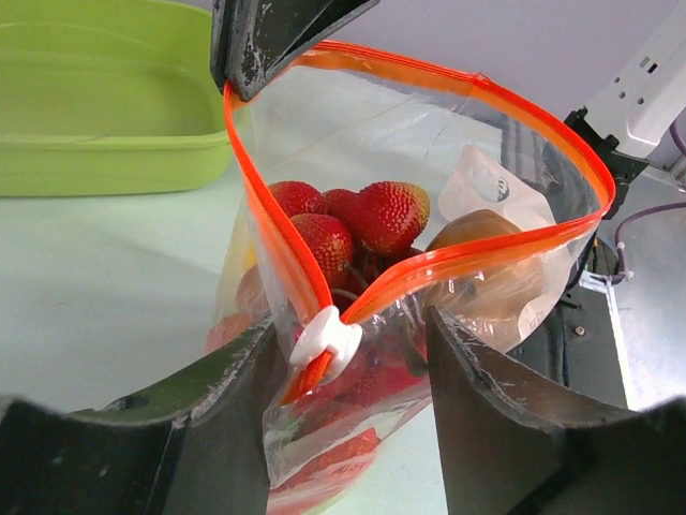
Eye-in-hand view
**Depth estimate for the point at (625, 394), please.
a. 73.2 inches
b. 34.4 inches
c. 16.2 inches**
c

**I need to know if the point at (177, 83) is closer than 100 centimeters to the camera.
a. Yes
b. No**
a

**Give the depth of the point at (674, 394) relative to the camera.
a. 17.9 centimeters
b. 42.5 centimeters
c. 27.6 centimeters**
b

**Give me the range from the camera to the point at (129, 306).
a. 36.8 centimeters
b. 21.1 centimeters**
a

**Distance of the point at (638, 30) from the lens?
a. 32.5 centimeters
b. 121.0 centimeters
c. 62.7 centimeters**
c

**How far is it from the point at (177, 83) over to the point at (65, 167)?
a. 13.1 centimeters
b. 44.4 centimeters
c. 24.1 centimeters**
c

